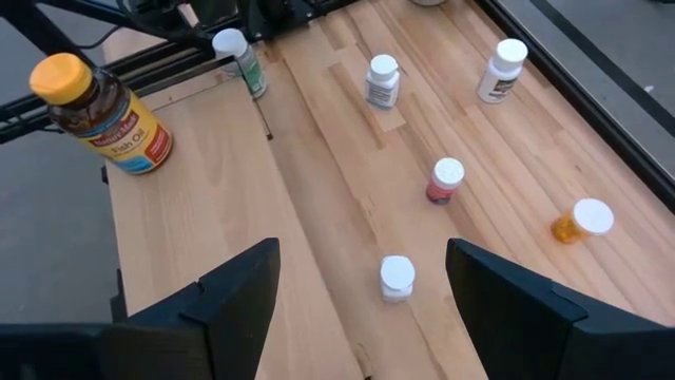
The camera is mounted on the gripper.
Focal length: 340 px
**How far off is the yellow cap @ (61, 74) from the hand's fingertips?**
13.2 inches.

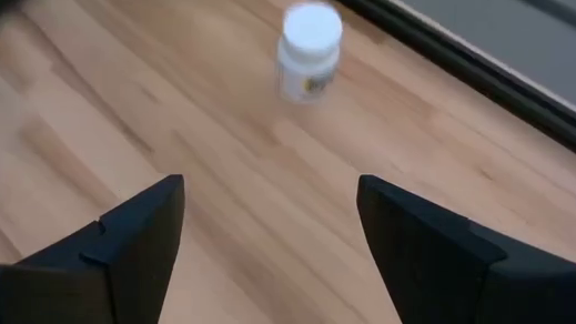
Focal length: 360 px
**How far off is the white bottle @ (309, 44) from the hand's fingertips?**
6.9 inches.

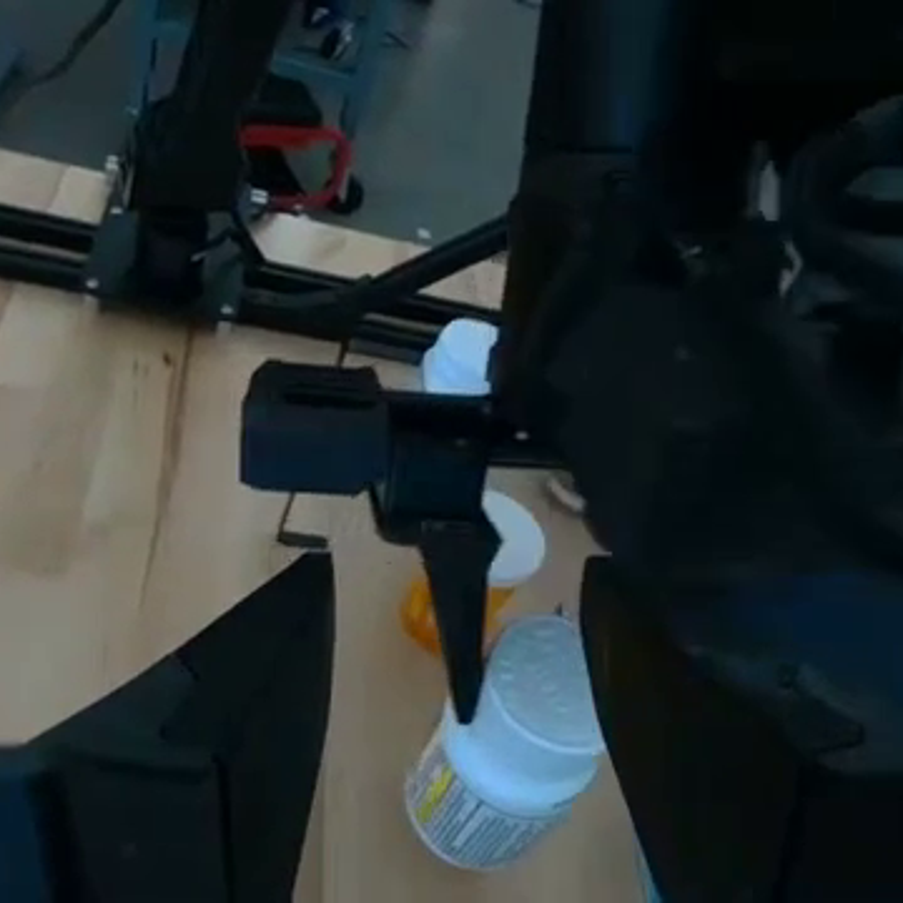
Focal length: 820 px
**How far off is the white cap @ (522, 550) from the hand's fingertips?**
8.5 inches.

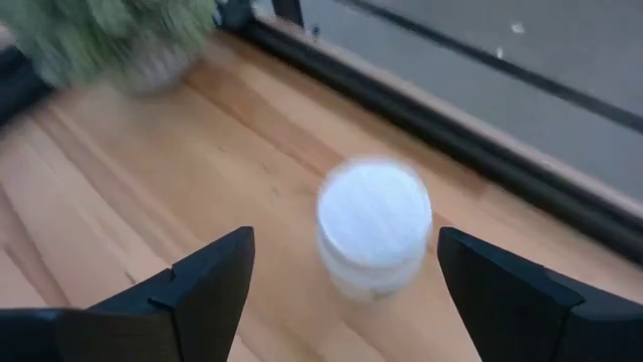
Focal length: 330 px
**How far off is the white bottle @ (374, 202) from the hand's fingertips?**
0.9 inches.

